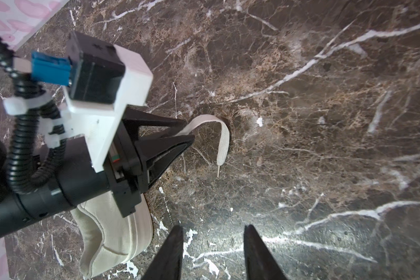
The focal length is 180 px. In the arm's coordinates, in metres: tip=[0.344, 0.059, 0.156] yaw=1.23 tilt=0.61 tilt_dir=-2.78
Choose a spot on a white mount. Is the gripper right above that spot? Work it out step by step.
White mount: at (137, 70)
Spot straight below the gripper: (257, 175)
Gap right in the picture ≈ -0.049 m
Gap up in the picture ≈ 0.089 m
Picture right, in the arm's axes = (cos(yaw), sin(yaw)) = (cos(1.23), sin(1.23)) = (0.334, 0.942)
Picture up, in the arm's axes = (-sin(yaw), cos(yaw)) = (-0.942, 0.334)
Move = gap right · picture right + gap up · picture up = -0.049 · (0.334, 0.942) + 0.089 · (-0.942, 0.334) = (-0.100, -0.016) m
New position = tip + move = (0.344, 0.059) + (-0.100, -0.016) = (0.244, 0.043) m
Length of the move = √((-0.100)² + (-0.016)²) = 0.101 m
Lined up (within 0.02 m)? 0.101 ≥ 0.02, so no
